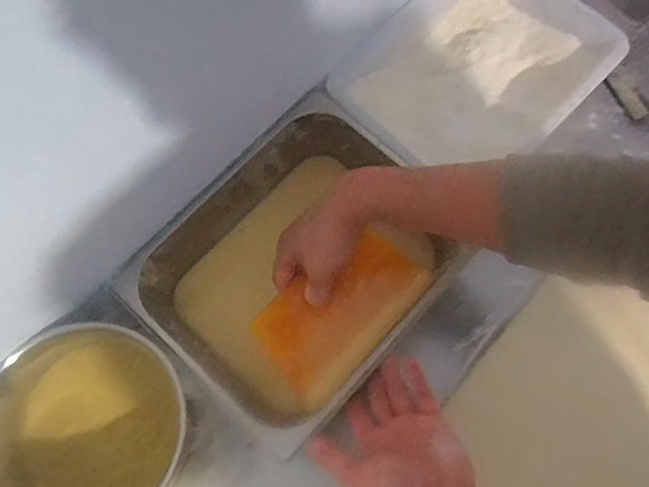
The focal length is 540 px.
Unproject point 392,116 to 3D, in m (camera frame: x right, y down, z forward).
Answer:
(0.083, -0.156, 0.659)

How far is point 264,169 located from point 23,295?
0.29 m

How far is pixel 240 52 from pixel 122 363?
36.1 centimetres

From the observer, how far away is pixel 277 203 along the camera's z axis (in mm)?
694

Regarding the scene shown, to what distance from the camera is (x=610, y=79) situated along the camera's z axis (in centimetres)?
71.5

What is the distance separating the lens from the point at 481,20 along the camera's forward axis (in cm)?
71.7

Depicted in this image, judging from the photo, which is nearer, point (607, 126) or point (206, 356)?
point (206, 356)

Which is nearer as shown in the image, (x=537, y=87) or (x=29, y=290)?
(x=29, y=290)

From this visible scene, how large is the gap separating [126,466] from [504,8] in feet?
2.40

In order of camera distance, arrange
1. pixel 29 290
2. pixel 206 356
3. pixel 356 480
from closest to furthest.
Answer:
pixel 356 480, pixel 29 290, pixel 206 356

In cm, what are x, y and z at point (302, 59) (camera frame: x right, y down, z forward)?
(-2.4, -20.3, 59.0)

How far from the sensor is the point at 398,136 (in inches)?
25.13

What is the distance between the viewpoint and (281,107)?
61.6cm

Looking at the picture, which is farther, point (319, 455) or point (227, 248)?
point (227, 248)

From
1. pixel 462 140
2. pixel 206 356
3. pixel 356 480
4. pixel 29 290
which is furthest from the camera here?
pixel 462 140

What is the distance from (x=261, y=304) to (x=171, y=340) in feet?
0.58

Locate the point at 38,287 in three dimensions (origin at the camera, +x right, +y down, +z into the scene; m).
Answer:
(-0.281, 0.043, 0.529)

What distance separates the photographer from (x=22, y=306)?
1.731ft

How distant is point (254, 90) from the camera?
0.60 m

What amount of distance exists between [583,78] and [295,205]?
0.39 metres

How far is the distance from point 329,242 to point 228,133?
0.661 feet

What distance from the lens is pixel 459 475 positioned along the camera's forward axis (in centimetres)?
42.8

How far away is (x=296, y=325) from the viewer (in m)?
0.57
